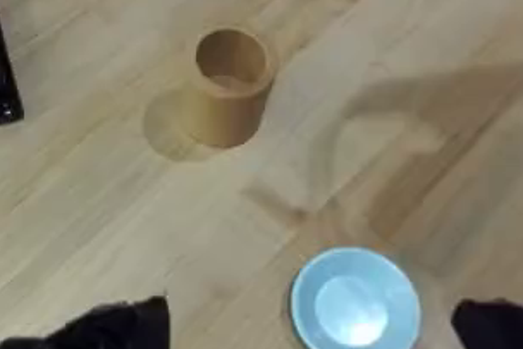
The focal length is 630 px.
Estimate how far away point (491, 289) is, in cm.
40.2
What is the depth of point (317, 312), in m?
0.386
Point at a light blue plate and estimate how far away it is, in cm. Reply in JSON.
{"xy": [353, 294], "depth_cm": 39.1}
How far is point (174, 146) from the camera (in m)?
0.426
